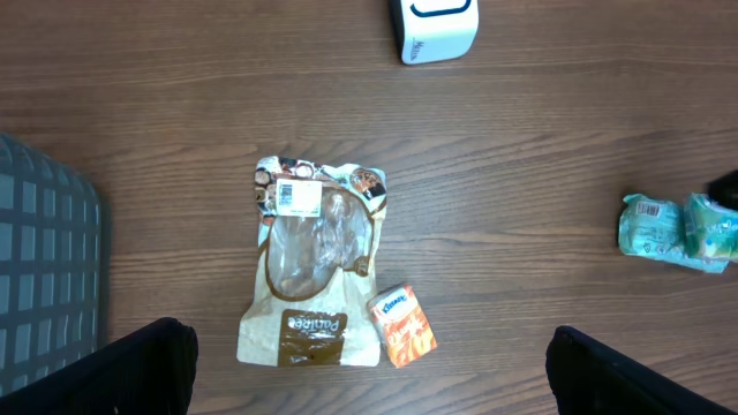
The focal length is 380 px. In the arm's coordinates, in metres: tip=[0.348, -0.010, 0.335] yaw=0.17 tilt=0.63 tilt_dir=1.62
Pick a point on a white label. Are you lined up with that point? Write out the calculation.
White label: pixel (298, 191)
Where the gripper would land if lowered vertically: (343, 287)
Offset right in the picture ~ -0.052 m
Offset up in the picture ~ 0.101 m
Picture right, in the arm's axes = (cos(yaw), sin(yaw)) = (cos(0.17), sin(0.17)) = (0.986, 0.169)
Picture up, in the arm's axes = (-sin(yaw), cos(yaw)) = (-0.169, 0.986)
Move = offset right * picture right + offset up * picture up = -0.052 * (0.986, 0.169) + 0.101 * (-0.169, 0.986) = (-0.068, 0.091) m
Target = tip + move = (0.348, -0.010) + (-0.068, 0.091) = (0.280, 0.081) m
Length of the move = sqrt((-0.068)**2 + 0.091**2) = 0.114 m
Lined up (within 0.02 m)? 0.114 >= 0.02, so no
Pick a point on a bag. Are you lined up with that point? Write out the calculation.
Bag: pixel (306, 327)
Where the gripper would land if lowered vertically: (343, 287)
Offset right in the picture ~ -0.038 m
Offset up in the picture ~ -0.043 m
Picture right, in the arm's axes = (cos(yaw), sin(yaw)) = (cos(0.17), sin(0.17)) = (0.986, 0.169)
Picture up, in the arm's axes = (-sin(yaw), cos(yaw)) = (-0.169, 0.986)
Move = offset right * picture right + offset up * picture up = -0.038 * (0.986, 0.169) + (-0.043) * (-0.169, 0.986) = (-0.030, -0.049) m
Target = tip + move = (0.348, -0.010) + (-0.030, -0.049) = (0.318, -0.059) m
Length of the move = sqrt((-0.030)**2 + (-0.049)**2) = 0.057 m
Lined up (within 0.02 m)? 0.057 >= 0.02, so no
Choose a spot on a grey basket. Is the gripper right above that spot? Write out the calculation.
Grey basket: pixel (52, 205)
Where the gripper would land if lowered vertically: (343, 287)
Offset right in the picture ~ -0.249 m
Offset up in the picture ~ 0.067 m
Picture right, in the arm's axes = (cos(yaw), sin(yaw)) = (cos(0.17), sin(0.17)) = (0.986, 0.169)
Picture up, in the arm's axes = (-sin(yaw), cos(yaw)) = (-0.169, 0.986)
Move = offset right * picture right + offset up * picture up = -0.249 * (0.986, 0.169) + 0.067 * (-0.169, 0.986) = (-0.257, 0.024) m
Target = tip + move = (0.348, -0.010) + (-0.257, 0.024) = (0.091, 0.014) m
Length of the move = sqrt((-0.257)**2 + 0.024**2) = 0.258 m
Lined up (within 0.02 m)? 0.258 >= 0.02, so no
